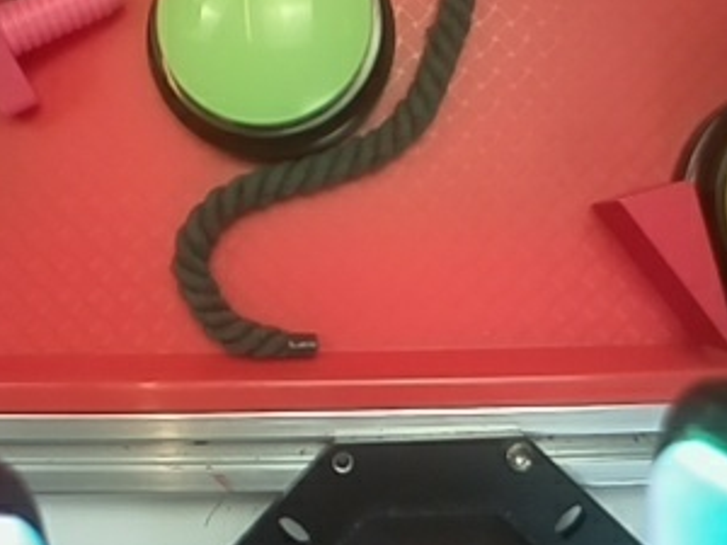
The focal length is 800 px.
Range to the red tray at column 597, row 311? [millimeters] 290 mm
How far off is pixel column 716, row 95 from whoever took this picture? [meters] 0.289 m
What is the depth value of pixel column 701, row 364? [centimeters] 28.6 cm
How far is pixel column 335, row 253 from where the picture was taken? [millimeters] 288 mm
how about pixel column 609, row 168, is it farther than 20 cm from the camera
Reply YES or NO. YES
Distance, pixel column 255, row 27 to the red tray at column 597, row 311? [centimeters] 15.6 cm
